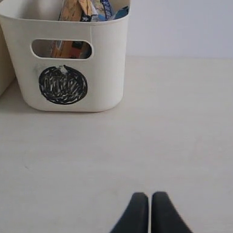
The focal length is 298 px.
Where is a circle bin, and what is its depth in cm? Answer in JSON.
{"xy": [111, 72], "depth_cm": 44.2}
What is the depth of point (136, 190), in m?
0.351
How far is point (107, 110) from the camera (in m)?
0.486
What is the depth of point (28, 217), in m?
0.313
